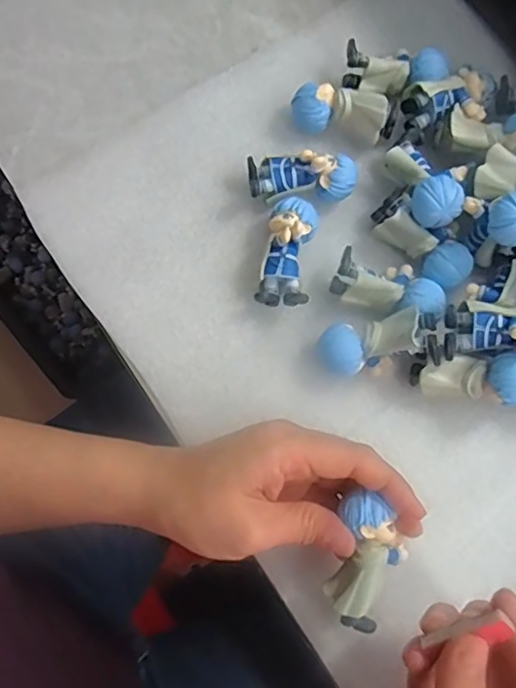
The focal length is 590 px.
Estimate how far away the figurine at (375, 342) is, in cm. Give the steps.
Edge pixels: (316, 351), (418, 327)
Real size ≈ 5.7 cm
Size in the image = √((418 - 316)² + (351 - 327)²) = 105 px
Distance from the camera = focal length · real size / size in the image = 590 · 5.7 / 105 = 32.0 cm
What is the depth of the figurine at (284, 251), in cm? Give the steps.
Edge pixels: (289, 196), (277, 306)
Real size ≈ 6.2 cm
Size in the image = √((289 - 277)² + (306 - 196)²) = 111 px
Distance from the camera = focal length · real size / size in the image = 590 · 6.2 / 111 = 33.0 cm
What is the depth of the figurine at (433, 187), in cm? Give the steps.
Edge pixels: (386, 151), (459, 215)
Real size ≈ 5.4 cm
Size in the image = √((459 - 386)² + (215 - 151)²) = 97 px
Distance from the camera = focal length · real size / size in the image = 590 · 5.4 / 97 = 32.8 cm
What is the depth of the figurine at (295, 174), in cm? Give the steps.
Edge pixels: (248, 179), (357, 174)
Real size ≈ 6.3 cm
Size in the image = √((357 - 248)² + (179 - 174)²) = 109 px
Distance from the camera = focal length · real size / size in the image = 590 · 6.3 / 109 = 34.1 cm
